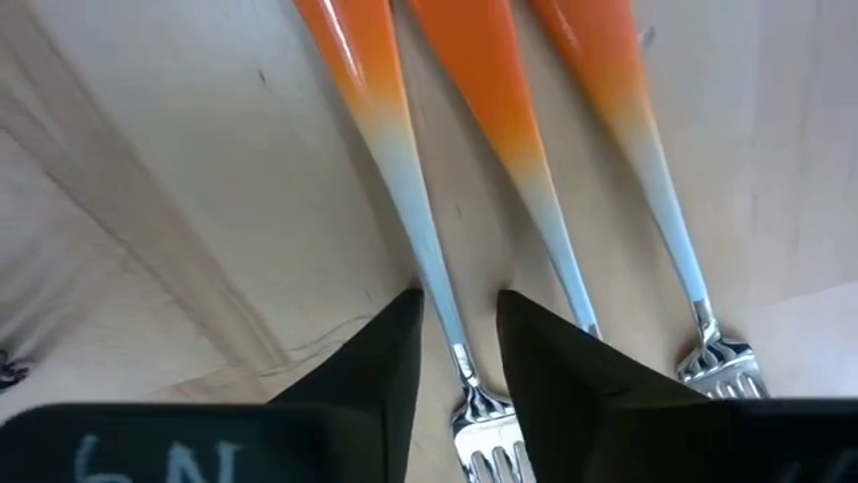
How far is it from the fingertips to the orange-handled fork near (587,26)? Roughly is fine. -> The gap is 0.07 meters.
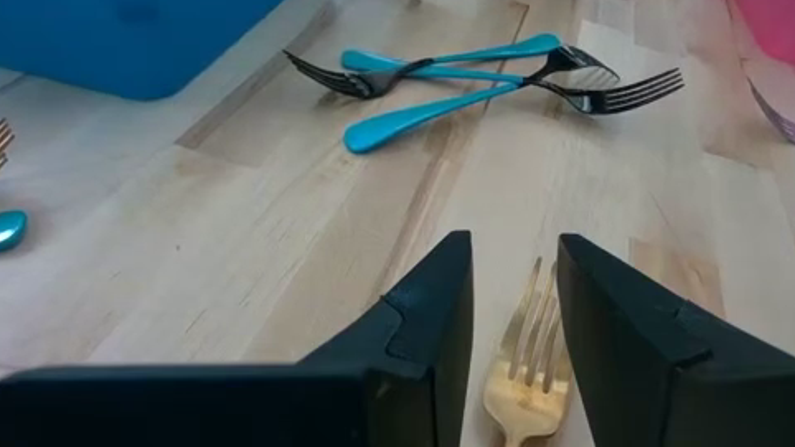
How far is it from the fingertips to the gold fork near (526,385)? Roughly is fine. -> The gap is 0.10 meters.
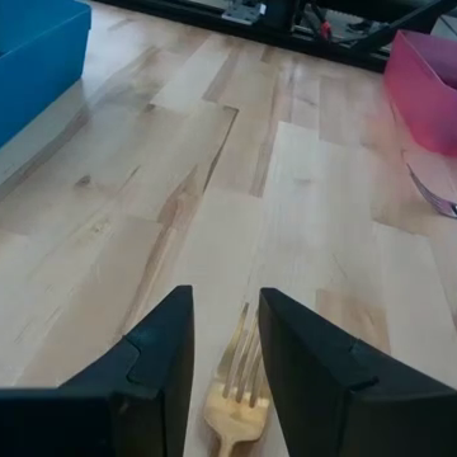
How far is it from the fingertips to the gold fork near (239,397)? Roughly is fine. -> The gap is 0.10 meters.
